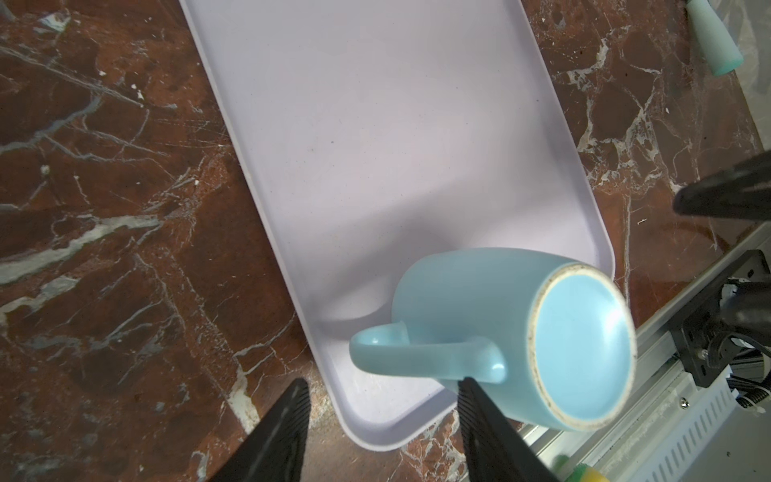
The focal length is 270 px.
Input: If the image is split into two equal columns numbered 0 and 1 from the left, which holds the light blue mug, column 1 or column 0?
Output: column 1
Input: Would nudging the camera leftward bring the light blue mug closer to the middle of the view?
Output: no
